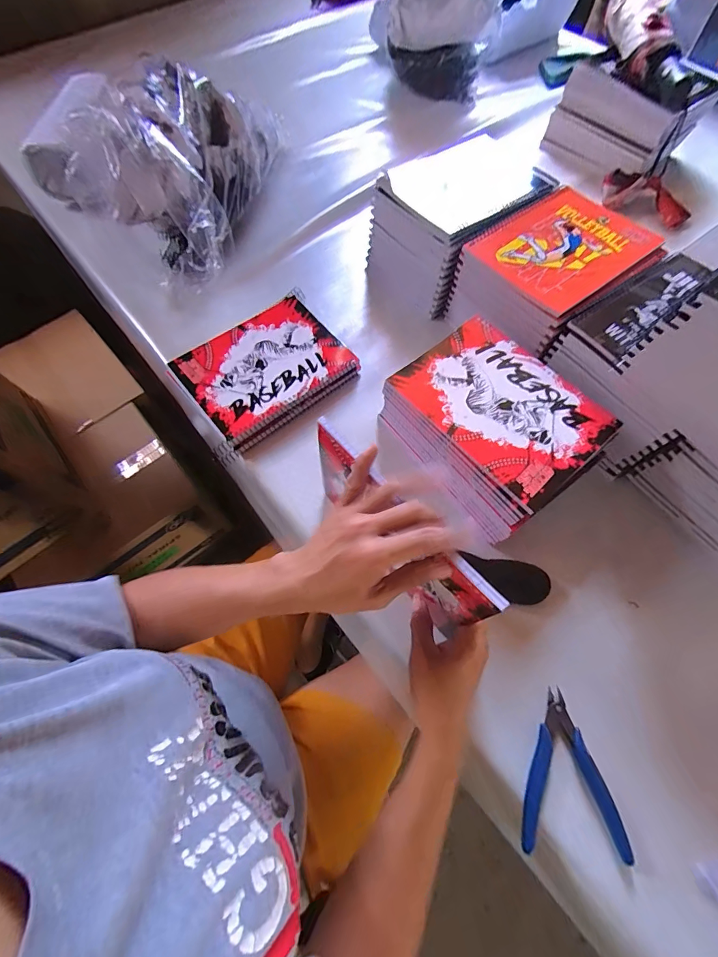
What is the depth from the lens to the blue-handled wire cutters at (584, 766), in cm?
34.3
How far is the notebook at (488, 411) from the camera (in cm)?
41.3
